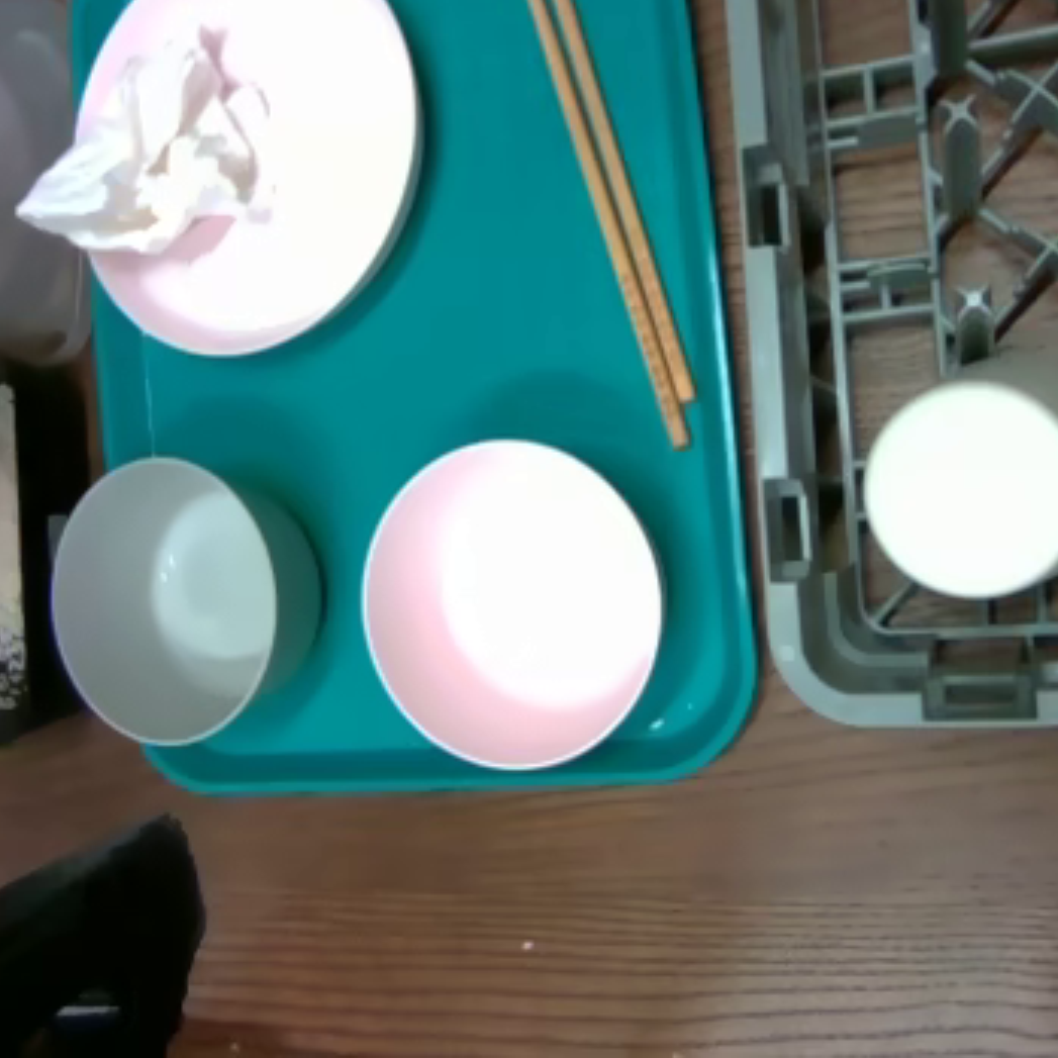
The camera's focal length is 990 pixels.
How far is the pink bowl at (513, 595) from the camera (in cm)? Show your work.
True size ≈ 12.1 cm
Edge pixels: (513, 441), (513, 768)
Size in pixels = 768 - 441 = 327 px
Depth = focal length × true size / size in pixels = 990 × 12.1 / 327 = 36.6 cm
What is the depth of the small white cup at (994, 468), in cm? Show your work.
True size ≈ 5.5 cm
Edge pixels: (949, 382), (1052, 577)
Size in pixels = √((1052 - 949)² + (577 - 382)²) = 221 px
Depth = focal length × true size / size in pixels = 990 × 5.5 / 221 = 24.6 cm
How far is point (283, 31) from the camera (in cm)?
43.8
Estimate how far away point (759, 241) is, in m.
0.282
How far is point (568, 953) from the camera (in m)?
0.406
